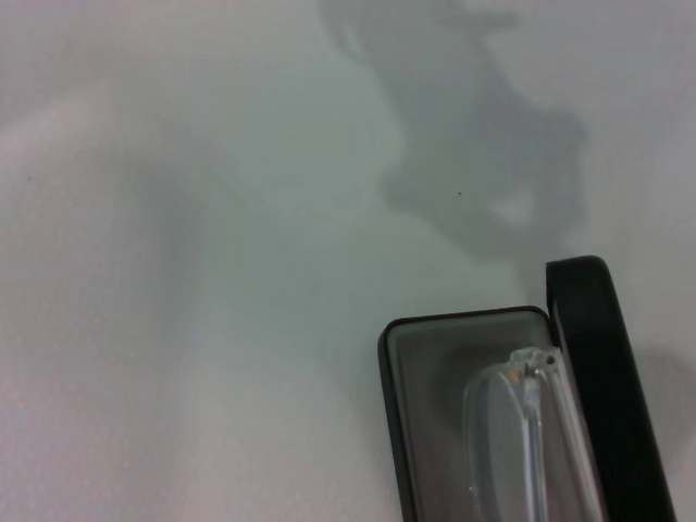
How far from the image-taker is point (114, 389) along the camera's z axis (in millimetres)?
234

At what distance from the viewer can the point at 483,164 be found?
29.0cm

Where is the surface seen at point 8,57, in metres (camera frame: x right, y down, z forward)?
(-0.142, -0.084, 0.272)

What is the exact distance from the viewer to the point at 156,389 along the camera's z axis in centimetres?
23.6

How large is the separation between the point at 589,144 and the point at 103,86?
0.699 ft

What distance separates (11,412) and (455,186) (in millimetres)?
190

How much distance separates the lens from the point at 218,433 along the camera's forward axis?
0.234 m

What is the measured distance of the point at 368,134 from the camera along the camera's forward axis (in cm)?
28.5

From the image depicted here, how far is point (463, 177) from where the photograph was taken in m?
0.285

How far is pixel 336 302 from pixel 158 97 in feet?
0.375

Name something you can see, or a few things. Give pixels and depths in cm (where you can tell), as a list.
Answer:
- glasses (514,430)
- case (425,382): 24.4 cm

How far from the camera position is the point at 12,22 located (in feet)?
0.913

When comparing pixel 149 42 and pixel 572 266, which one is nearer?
pixel 572 266

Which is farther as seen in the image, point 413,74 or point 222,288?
point 413,74

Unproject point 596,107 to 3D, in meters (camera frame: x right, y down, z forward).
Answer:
(0.113, -0.073, 0.311)

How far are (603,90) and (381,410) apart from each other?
187 mm

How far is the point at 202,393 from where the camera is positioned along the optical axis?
0.238m
